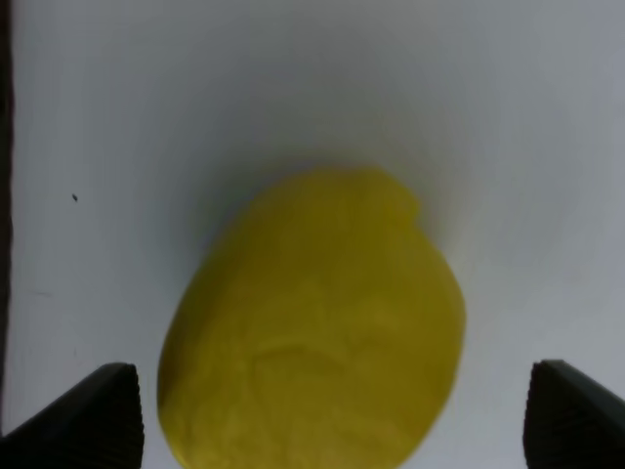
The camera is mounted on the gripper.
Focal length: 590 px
Measure the gap from the fingertips to the yellow lemon at (312, 323). (in mm) -> 13 millimeters
